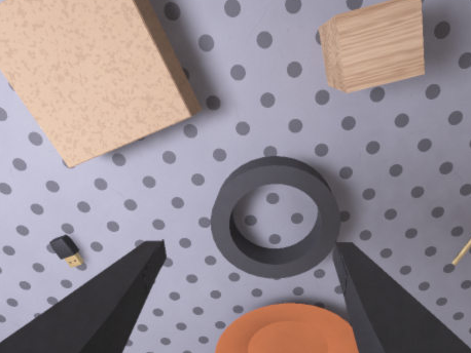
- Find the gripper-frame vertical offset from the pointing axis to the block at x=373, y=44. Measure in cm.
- up: 9 centimeters
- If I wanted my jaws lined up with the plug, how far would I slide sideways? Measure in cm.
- left: 17 centimeters
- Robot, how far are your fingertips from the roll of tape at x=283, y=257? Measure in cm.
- 12 centimeters
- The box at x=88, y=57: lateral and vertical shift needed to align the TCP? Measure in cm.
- left: 10 centimeters; up: 9 centimeters
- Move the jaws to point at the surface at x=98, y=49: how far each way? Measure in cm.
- left: 10 centimeters; up: 9 centimeters
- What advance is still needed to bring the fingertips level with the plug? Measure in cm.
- 10 centimeters
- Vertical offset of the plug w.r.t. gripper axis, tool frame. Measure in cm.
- down: 7 centimeters
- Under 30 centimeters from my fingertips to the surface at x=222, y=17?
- yes
